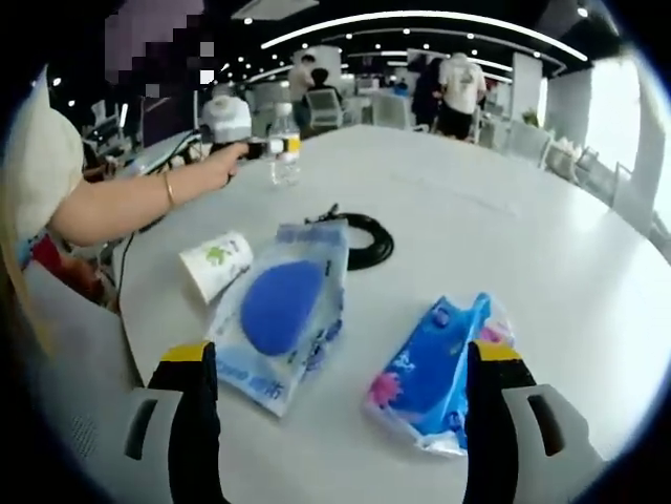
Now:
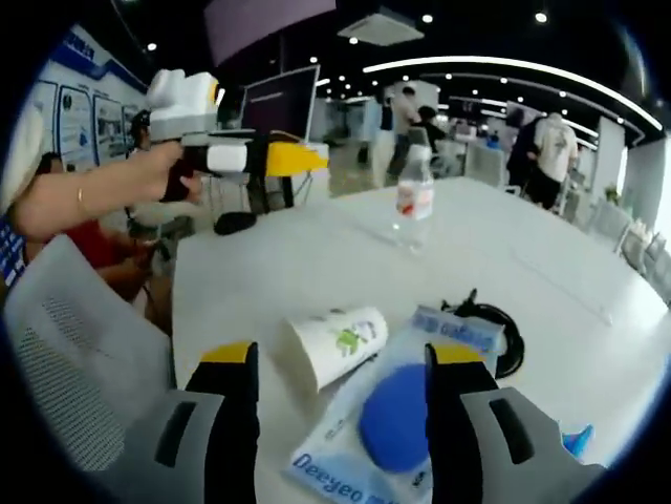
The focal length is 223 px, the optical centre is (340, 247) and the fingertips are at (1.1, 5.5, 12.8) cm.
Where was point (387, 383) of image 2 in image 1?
[256, 285]
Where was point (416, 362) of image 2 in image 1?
[278, 265]
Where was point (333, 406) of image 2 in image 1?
[220, 309]
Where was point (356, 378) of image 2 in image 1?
[234, 286]
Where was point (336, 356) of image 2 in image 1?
[208, 267]
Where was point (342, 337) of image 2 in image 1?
[211, 253]
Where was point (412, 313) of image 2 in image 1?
[276, 232]
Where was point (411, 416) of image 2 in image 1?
[278, 306]
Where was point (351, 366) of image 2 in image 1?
[229, 278]
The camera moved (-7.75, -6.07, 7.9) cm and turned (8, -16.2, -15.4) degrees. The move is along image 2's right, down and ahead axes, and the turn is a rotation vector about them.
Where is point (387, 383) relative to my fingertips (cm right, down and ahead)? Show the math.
In image 1: (256, 285)
Lens distortion: too large to triangulate
Depth by eye ≈ 16.3 cm
Right of the camera ≈ 4.1 cm
Down from the camera ≈ 11.7 cm
From the fingertips = (right, down, depth) - fingertips = (4.1, 11.7, 16.3) - (1.1, 5.5, 12.8) = (3.0, 6.2, 3.5) cm
Would closing now pinch that exact spot? no
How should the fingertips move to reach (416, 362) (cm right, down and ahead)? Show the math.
In image 1: (278, 265)
Lens distortion: too large to triangulate
Depth by eye ≈ 17.9 cm
Right of the camera ≈ 7.1 cm
Down from the camera ≈ 10.7 cm
From the fingertips = (right, down, depth) - fingertips = (7.1, 10.7, 17.9) - (1.1, 5.5, 12.8) = (6.0, 5.2, 5.1) cm
Would closing now pinch that exact spot? no
